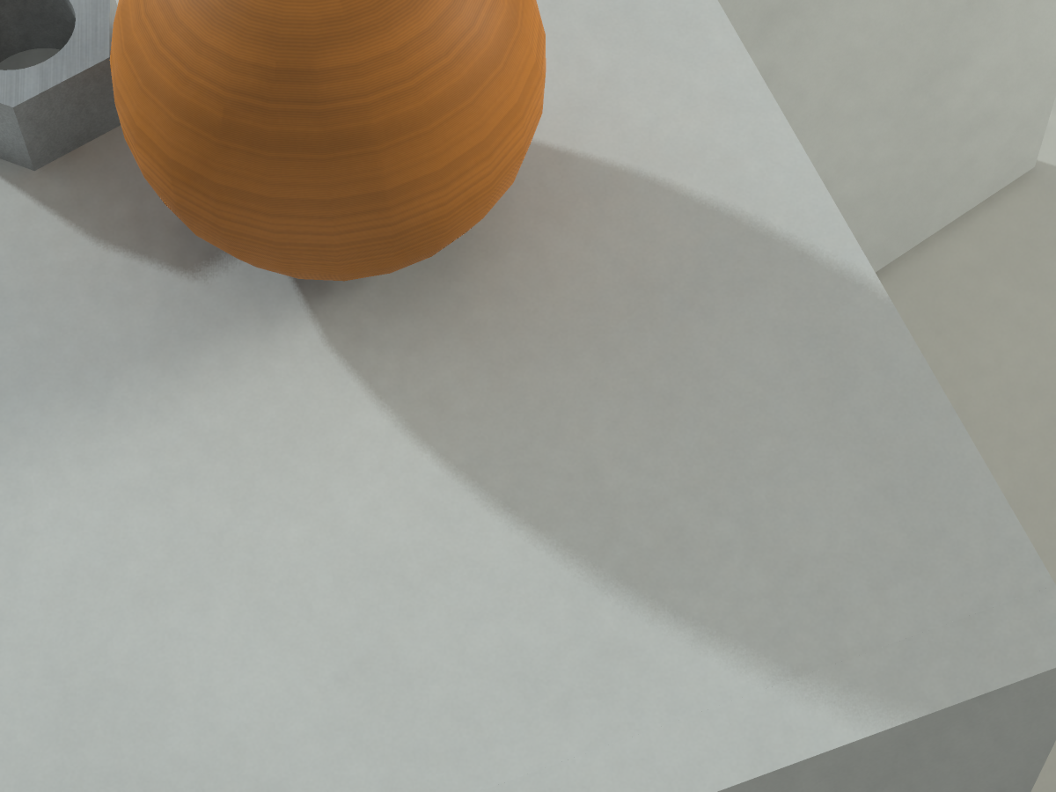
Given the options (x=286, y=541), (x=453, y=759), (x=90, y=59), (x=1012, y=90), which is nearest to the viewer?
(x=453, y=759)

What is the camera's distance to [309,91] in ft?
1.181

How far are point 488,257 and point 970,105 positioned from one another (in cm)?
50.5

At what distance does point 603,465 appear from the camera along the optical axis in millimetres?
394

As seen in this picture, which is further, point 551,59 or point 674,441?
point 551,59

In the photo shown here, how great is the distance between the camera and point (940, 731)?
37.5cm

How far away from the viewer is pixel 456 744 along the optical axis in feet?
1.194

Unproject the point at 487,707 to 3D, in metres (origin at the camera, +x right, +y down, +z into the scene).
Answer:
(-0.007, 0.055, 0.368)

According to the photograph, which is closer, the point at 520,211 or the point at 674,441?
the point at 674,441

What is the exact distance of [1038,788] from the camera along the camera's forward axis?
80.8cm

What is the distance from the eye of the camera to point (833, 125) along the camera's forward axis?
2.665 feet

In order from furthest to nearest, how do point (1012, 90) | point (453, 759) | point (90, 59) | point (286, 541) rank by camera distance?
point (1012, 90) > point (90, 59) > point (286, 541) > point (453, 759)

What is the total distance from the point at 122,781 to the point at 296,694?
33mm

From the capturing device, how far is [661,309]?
413 mm

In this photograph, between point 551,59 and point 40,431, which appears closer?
point 40,431

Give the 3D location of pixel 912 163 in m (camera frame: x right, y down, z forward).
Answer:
(0.162, -0.098, 0.882)

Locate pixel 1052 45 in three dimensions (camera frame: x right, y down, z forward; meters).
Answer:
(0.222, -0.149, 0.887)

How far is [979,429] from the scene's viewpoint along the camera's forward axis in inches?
35.26

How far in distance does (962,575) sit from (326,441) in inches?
4.77

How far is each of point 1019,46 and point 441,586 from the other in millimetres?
564

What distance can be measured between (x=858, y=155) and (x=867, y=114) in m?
0.024

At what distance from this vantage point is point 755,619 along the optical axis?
1.234 feet

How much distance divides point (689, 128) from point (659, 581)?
0.107 m
